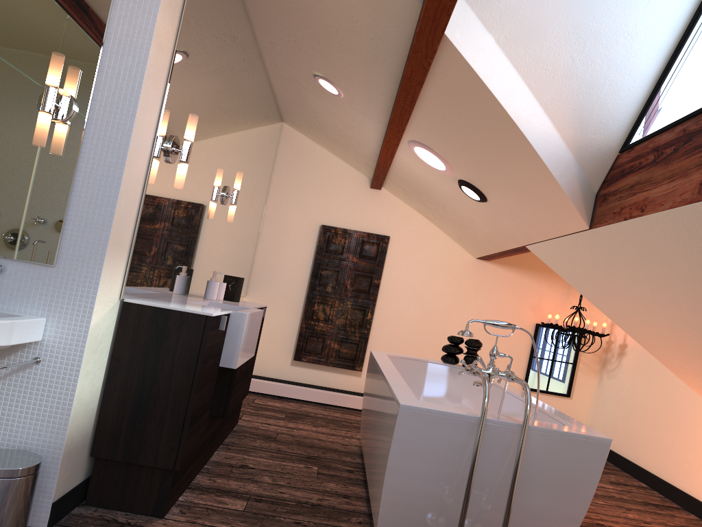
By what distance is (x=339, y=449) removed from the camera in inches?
159

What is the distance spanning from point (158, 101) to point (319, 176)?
3.33 metres

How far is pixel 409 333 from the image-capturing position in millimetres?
5691

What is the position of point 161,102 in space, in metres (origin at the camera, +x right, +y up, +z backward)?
(-0.77, 0.75, -2.46)

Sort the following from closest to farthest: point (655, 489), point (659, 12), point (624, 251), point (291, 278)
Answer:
point (659, 12) → point (624, 251) → point (655, 489) → point (291, 278)

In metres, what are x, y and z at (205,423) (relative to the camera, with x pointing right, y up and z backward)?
(-0.68, -0.63, -2.82)

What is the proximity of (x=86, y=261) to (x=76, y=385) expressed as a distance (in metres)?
0.45

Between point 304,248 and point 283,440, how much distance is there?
7.08 ft

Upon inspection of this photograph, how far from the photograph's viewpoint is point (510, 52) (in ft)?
8.49

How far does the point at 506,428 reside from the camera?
225cm

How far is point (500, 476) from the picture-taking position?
7.54 ft

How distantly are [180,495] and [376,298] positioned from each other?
3168 mm

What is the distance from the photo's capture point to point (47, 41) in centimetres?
222

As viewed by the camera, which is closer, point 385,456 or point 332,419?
point 385,456

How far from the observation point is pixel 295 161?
571 cm

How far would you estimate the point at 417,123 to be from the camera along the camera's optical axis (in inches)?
138

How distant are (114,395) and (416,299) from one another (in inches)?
142

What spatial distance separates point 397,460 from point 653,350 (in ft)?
5.35

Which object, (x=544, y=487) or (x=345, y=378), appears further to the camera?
(x=345, y=378)

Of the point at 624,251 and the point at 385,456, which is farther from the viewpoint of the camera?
the point at 624,251

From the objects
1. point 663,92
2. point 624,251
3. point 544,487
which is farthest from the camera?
point 624,251

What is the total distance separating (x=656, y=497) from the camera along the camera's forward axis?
420 centimetres

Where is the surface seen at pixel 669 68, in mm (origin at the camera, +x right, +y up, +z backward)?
(1389, 953, -2649)
